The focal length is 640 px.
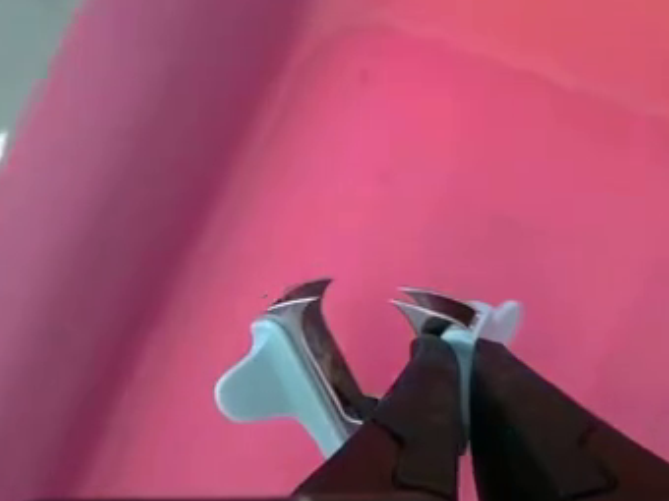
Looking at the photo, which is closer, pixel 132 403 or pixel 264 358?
pixel 264 358

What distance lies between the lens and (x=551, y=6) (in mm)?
155

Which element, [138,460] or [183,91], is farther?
[138,460]

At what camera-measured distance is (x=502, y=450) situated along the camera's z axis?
78 mm

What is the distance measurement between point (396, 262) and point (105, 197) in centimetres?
6.7

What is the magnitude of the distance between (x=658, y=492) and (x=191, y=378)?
0.414 feet

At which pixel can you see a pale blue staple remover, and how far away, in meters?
(290, 362), 0.133 meters

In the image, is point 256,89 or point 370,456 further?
point 256,89

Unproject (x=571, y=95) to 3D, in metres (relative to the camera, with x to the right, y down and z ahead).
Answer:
(0.059, -0.038, 0.152)

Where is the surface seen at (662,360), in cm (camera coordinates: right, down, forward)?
(7.3, 2.5, 13.6)

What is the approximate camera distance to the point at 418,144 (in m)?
0.160

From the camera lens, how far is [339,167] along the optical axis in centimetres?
16.4

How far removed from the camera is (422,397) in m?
0.081

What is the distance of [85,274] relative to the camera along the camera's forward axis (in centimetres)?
13.3

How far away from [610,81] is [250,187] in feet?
0.306

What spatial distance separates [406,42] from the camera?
0.166 m

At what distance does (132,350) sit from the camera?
0.156m

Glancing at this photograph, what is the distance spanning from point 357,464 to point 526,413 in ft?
0.076
